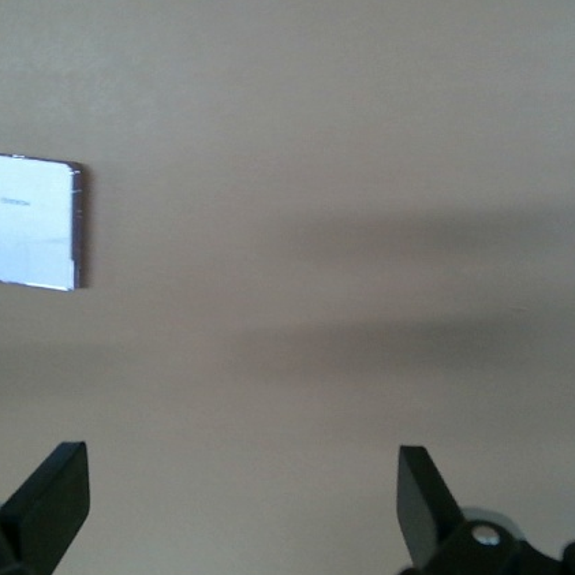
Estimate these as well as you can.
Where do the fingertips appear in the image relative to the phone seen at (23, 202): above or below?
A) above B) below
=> B)
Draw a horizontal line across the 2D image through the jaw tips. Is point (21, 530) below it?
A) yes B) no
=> A)
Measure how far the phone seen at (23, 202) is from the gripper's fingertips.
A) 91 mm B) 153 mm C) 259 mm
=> C)
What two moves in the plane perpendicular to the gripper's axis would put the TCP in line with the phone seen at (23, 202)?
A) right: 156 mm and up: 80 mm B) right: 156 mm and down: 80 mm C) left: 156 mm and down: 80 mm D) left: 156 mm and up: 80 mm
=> D)
